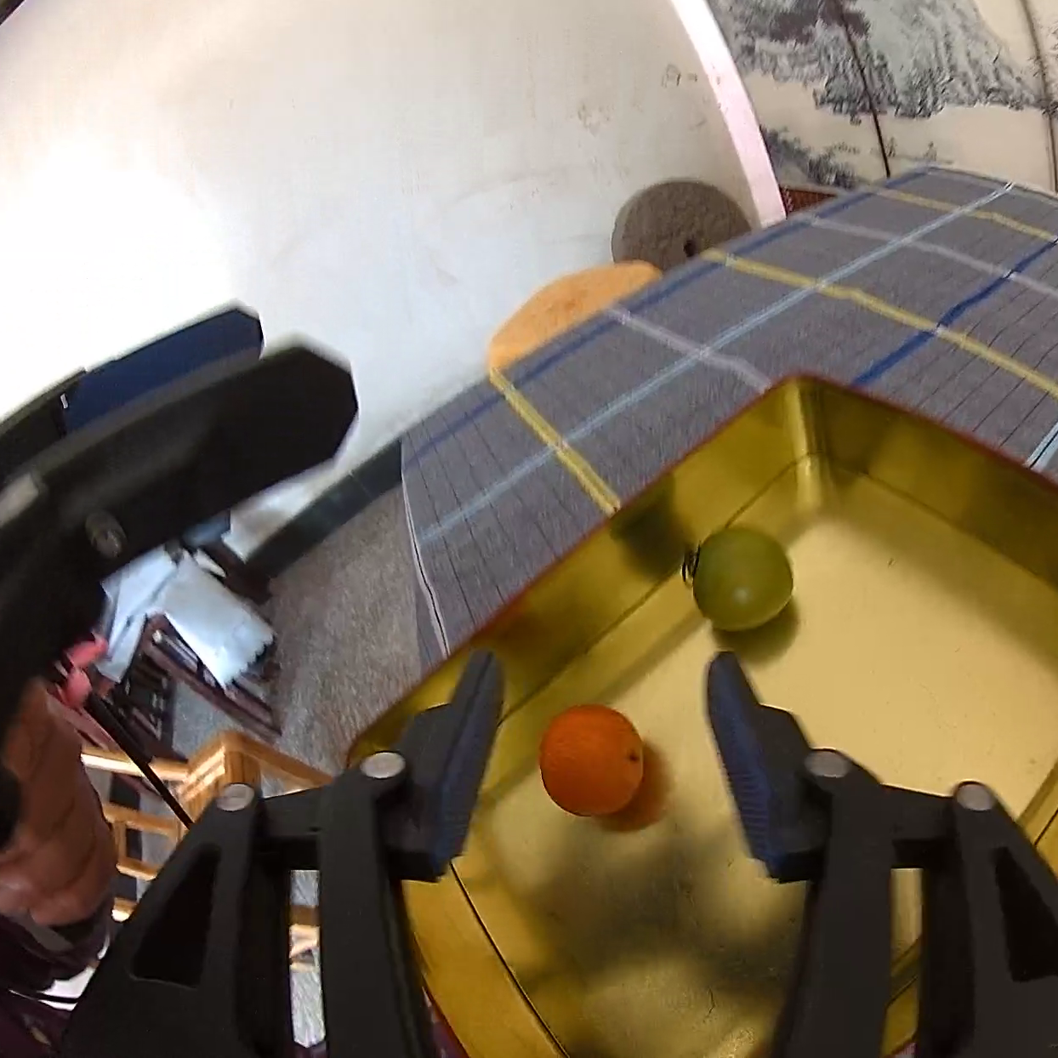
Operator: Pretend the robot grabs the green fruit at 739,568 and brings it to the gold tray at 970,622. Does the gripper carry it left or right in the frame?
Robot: right
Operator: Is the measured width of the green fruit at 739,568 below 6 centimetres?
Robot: yes
